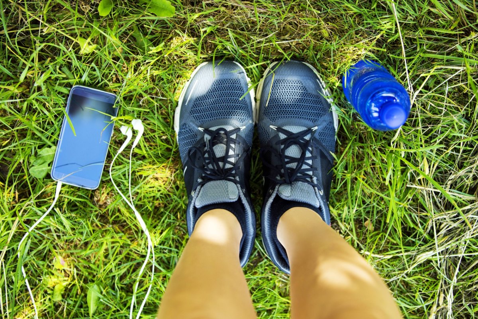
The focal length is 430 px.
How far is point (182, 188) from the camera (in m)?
0.61
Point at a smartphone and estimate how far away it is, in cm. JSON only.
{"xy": [84, 137], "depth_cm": 59.1}
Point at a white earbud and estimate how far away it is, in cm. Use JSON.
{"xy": [138, 128], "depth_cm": 57.8}
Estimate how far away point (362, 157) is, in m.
0.59
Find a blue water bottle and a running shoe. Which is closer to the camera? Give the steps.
Blue water bottle: pixel (376, 96), depth ≈ 48.2 cm
Running shoe: pixel (294, 146), depth ≈ 57.8 cm
Compare the depths: 48.2 < 57.8
Closer to the camera: blue water bottle
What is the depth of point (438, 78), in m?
0.56
